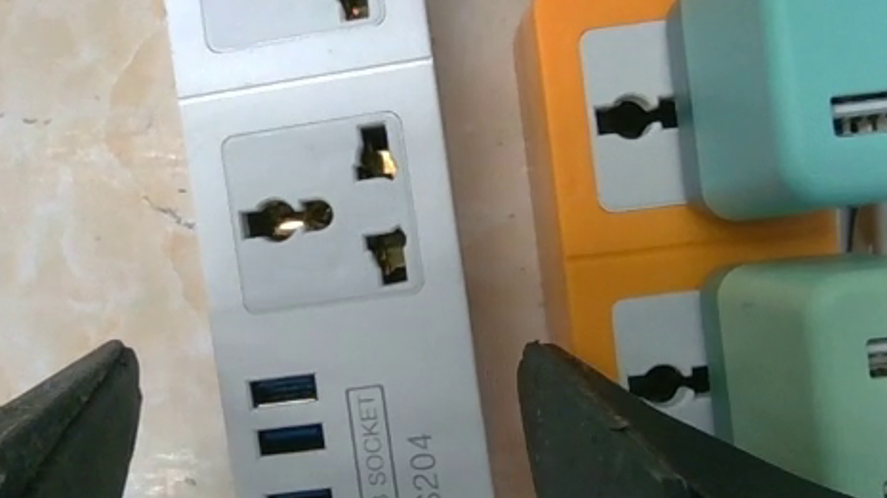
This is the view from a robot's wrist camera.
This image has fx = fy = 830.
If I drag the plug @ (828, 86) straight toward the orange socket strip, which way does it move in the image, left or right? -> left
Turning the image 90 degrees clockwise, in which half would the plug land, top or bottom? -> bottom
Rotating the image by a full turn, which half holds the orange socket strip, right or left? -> right
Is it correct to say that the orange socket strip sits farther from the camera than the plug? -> yes
